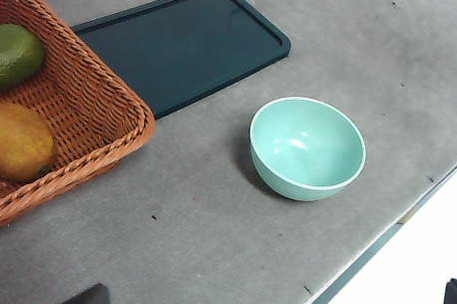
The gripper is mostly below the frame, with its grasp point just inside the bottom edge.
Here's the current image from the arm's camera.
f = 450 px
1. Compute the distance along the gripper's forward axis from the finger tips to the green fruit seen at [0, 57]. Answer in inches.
12.8 in.
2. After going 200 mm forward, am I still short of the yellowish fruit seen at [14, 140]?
Yes.
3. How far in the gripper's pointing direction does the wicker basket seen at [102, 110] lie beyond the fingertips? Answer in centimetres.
32.6 cm.
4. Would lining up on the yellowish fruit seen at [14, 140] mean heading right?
No.
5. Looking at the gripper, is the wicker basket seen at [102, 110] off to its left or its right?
Left.
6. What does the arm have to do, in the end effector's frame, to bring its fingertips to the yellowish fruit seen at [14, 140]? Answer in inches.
8.5 in left; 1.0 in down; 10.1 in forward.
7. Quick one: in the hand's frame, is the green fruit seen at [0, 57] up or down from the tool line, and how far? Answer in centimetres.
3.5 cm up.
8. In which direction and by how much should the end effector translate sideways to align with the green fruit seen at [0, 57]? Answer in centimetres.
25.6 cm left.
